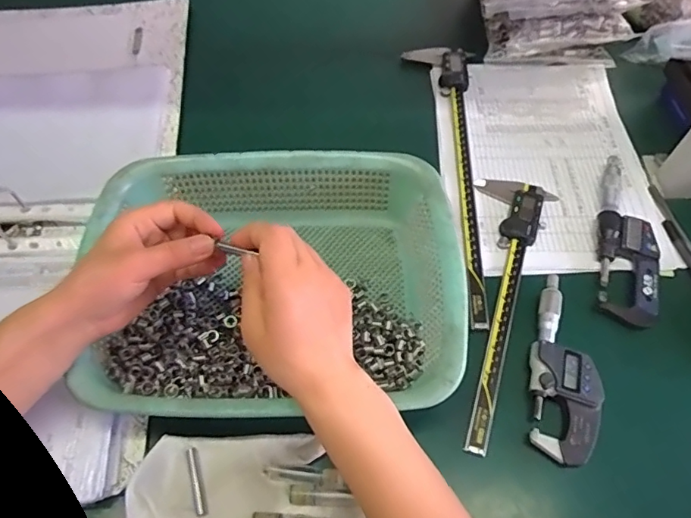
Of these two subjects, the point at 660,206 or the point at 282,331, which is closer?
the point at 282,331

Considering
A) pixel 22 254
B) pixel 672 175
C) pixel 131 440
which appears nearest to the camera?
pixel 131 440

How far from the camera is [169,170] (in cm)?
44.7

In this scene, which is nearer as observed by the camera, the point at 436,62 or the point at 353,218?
the point at 353,218

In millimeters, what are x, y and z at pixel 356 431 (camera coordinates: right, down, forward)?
(7, 111, 324)

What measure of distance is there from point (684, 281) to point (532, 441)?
0.771 ft

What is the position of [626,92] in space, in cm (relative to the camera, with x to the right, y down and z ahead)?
(35.0, -20.8, 62.8)

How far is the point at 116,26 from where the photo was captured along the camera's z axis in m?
0.65

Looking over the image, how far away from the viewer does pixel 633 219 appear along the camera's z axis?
19.42 inches

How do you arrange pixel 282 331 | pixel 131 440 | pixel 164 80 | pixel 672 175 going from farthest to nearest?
pixel 164 80 → pixel 672 175 → pixel 131 440 → pixel 282 331

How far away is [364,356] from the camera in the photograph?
1.364 feet

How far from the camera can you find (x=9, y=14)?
65.6 cm

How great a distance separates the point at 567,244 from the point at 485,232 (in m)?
0.08

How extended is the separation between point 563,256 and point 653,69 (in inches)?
12.47

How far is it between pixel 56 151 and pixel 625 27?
2.193ft

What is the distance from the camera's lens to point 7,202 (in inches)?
19.18

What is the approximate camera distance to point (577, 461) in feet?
1.28

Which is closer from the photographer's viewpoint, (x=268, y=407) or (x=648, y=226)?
(x=268, y=407)

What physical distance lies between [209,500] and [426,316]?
22.8cm

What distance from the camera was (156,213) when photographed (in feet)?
1.19

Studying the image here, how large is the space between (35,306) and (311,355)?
181 millimetres

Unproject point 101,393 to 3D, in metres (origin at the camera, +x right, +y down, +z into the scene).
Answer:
(-0.174, 0.096, 0.361)

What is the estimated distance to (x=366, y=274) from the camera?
0.48m
